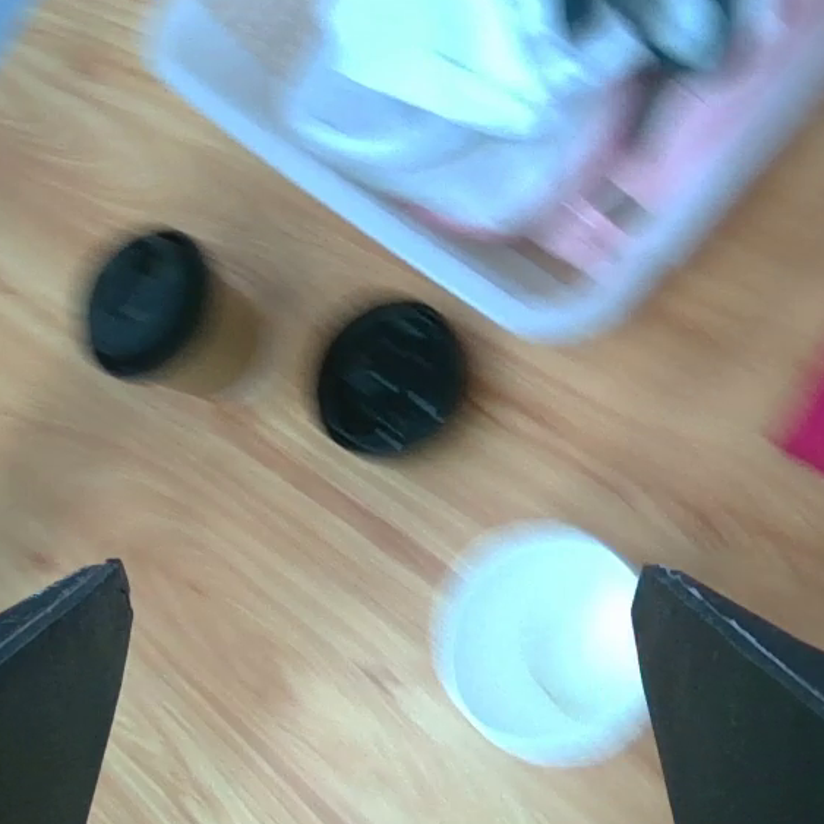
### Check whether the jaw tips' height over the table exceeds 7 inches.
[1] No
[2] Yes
[2]

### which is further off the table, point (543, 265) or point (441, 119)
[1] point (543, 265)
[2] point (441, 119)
[2]

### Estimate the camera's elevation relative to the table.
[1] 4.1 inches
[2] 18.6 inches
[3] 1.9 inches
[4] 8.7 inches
[2]

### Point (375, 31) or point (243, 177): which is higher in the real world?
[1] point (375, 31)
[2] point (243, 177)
[1]

